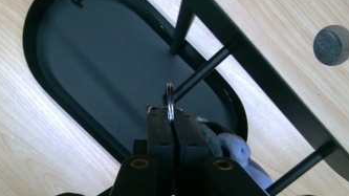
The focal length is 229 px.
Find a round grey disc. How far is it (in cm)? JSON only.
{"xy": [332, 44], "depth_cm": 28.5}
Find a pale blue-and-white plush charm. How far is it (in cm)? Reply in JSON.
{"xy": [234, 147], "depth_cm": 13.9}
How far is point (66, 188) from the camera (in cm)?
30.0
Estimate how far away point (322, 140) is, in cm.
10.5
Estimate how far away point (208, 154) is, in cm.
7.9
